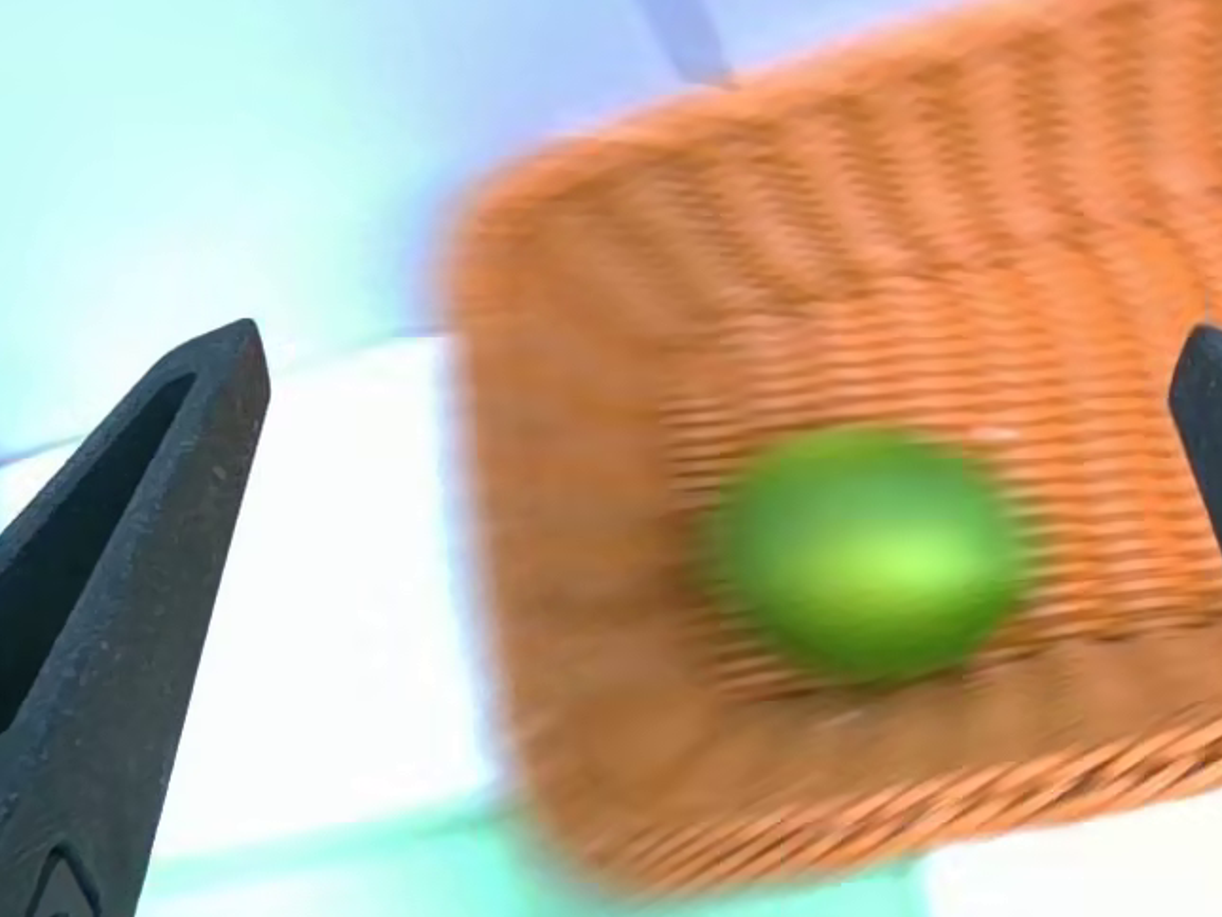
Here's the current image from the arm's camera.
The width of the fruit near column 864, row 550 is 9 cm.
